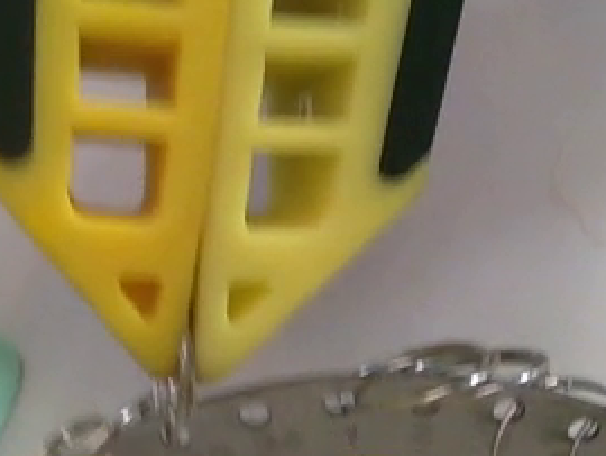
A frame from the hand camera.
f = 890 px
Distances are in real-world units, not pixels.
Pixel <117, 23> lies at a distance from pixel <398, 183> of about 1.4 inches.
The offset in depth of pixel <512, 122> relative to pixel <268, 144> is 9.8 inches.
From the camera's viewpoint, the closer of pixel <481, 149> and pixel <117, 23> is pixel <117, 23>.
